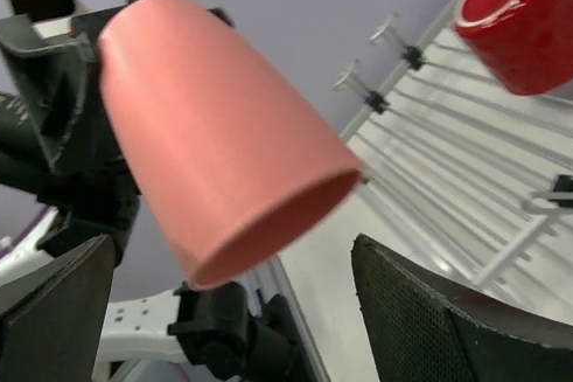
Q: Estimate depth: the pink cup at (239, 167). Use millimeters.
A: Around 138 mm.
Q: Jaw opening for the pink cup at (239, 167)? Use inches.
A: The pink cup at (239, 167): about 2.5 in.
